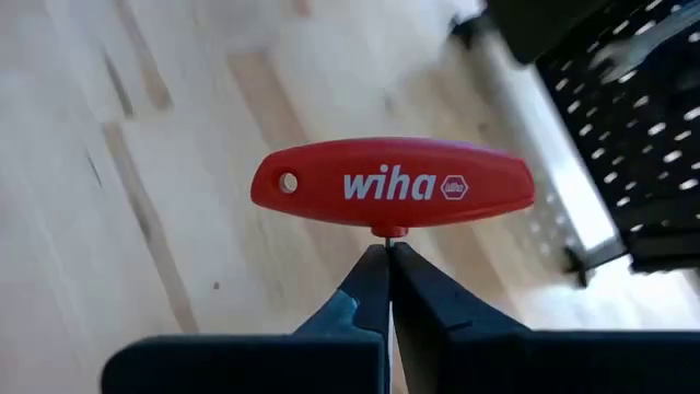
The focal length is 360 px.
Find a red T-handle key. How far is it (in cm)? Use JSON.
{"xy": [389, 185], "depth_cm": 9.1}
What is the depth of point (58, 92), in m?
0.20
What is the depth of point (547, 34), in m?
0.27
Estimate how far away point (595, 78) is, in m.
0.33
